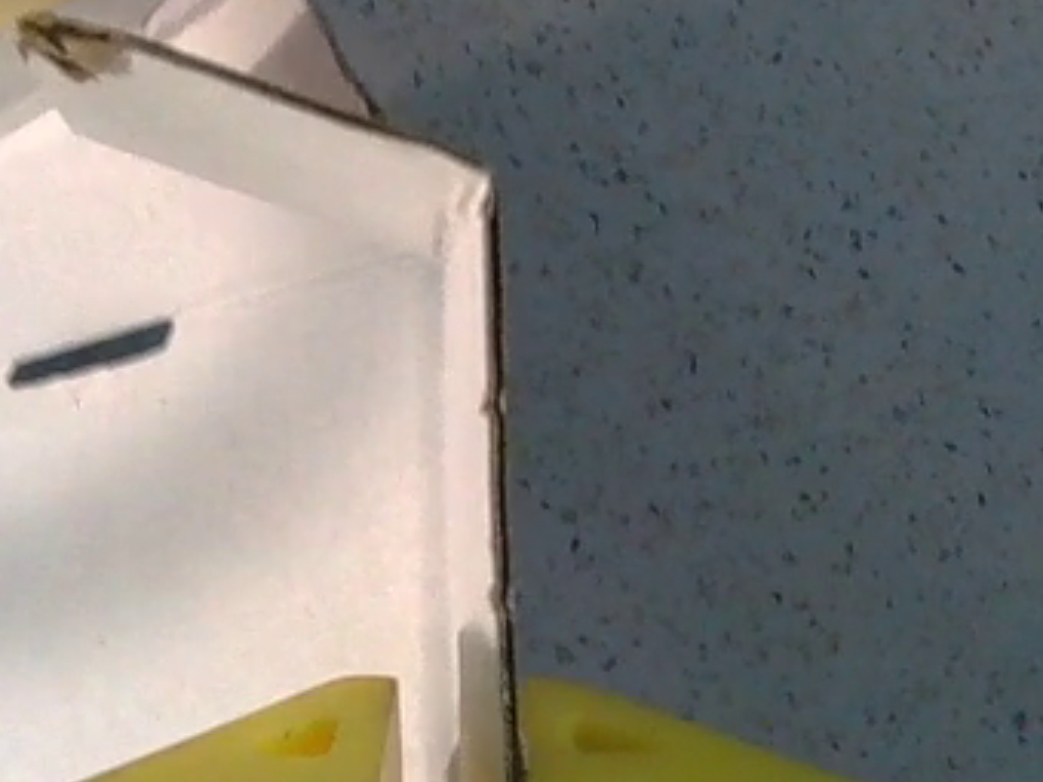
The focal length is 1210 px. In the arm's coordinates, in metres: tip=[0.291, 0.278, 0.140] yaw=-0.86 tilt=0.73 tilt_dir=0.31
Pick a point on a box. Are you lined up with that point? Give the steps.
Box: pixel (84, 449)
Where the gripper would land if lowered vertically: (451, 737)
Offset right in the picture ≈ -0.026 m
Offset up in the picture ≈ 0.026 m
Picture right, in the arm's axes = (cos(yaw), sin(yaw)) = (cos(-0.86), sin(-0.86)) = (0.652, -0.758)
Picture up, in the arm's axes = (-sin(yaw), cos(yaw)) = (0.758, 0.652)
Move = offset right × picture right + offset up × picture up = -0.026 × (0.652, -0.758) + 0.026 × (0.758, 0.652) = (0.003, 0.037) m
Goal = tip + move = (0.291, 0.278) + (0.003, 0.037) = (0.294, 0.315) m
Distance to move = √(0.003² + 0.037²) = 0.037 m
Lined up (within 0.02 m)? 0.037 ≥ 0.02, so no
